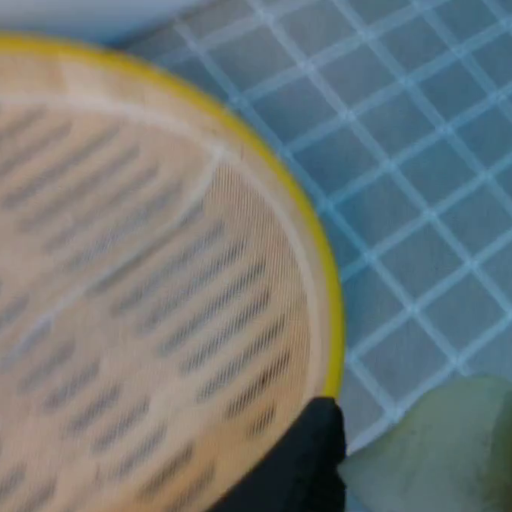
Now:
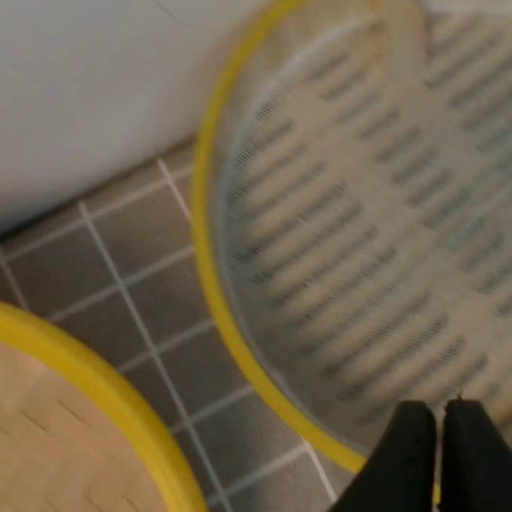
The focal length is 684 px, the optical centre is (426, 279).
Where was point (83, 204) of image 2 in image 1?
out of view
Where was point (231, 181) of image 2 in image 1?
out of view
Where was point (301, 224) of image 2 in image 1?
out of view
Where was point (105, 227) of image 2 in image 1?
out of view
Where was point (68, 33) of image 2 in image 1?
out of view
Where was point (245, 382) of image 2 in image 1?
out of view
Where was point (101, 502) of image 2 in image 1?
out of view
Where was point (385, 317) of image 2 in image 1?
out of view
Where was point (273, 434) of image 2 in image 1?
out of view
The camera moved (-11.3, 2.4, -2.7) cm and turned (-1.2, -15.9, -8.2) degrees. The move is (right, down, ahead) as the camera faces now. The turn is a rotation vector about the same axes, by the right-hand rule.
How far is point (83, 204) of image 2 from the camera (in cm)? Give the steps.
In image 1: out of view, so can't triangulate
Estimated depth ≈ 37.0 cm
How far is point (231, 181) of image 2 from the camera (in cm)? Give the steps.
In image 1: out of view, so can't triangulate
Estimated depth ≈ 32.1 cm
